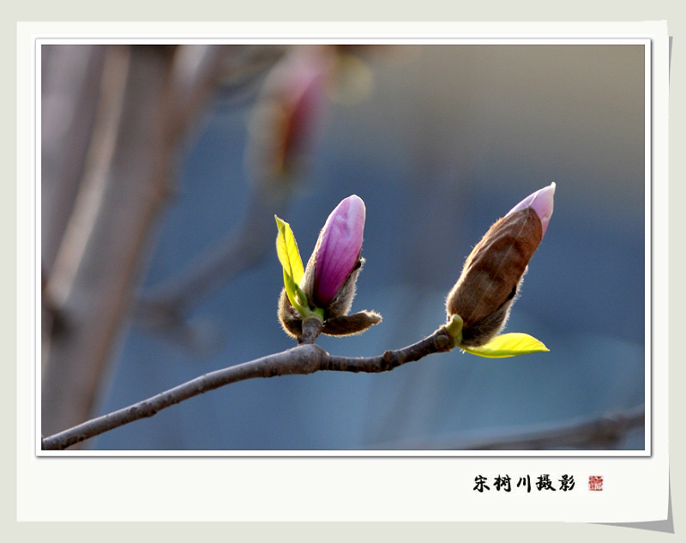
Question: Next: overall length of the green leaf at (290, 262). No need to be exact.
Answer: 30 mm

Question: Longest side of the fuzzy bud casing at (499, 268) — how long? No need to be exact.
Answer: 53 mm

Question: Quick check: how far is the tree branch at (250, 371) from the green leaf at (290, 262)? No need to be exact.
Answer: 59 mm

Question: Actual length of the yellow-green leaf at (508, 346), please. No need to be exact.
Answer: 24 mm

